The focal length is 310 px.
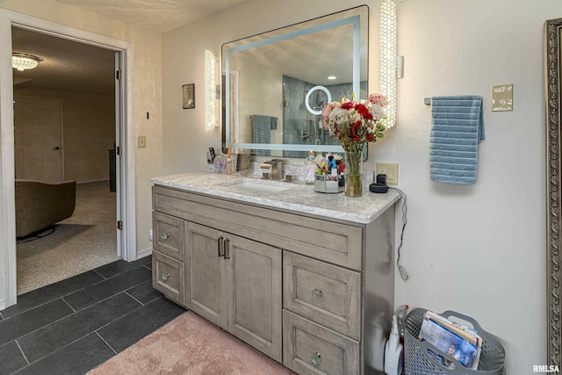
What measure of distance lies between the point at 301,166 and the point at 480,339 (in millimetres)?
1351

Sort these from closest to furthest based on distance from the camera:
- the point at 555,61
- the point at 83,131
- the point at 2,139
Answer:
1. the point at 555,61
2. the point at 2,139
3. the point at 83,131

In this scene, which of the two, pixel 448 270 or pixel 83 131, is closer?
pixel 448 270

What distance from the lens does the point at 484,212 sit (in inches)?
59.3

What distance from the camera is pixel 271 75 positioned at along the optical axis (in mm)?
2211

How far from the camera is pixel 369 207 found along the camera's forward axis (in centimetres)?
136

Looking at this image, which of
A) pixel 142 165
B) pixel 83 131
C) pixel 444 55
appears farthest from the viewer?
pixel 83 131

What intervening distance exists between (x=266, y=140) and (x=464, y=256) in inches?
57.0

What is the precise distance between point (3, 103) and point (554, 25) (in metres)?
3.15

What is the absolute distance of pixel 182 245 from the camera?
6.66 ft

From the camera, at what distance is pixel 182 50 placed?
287cm

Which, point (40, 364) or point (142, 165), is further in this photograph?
point (142, 165)

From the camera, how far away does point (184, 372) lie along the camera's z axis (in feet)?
5.13

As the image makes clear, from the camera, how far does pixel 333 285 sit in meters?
1.35

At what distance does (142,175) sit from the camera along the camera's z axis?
302cm

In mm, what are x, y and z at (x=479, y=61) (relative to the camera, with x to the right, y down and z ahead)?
(959, -608, 1485)

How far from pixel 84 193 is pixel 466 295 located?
23.3 feet

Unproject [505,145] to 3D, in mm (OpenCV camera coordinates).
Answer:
(1055, -198, 1442)

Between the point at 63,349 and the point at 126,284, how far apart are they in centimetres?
81

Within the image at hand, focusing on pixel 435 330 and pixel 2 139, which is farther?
pixel 2 139

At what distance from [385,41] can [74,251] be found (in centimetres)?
345

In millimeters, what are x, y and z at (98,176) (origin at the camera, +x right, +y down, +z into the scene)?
(-4927, -285, 8297)

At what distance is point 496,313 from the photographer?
150cm
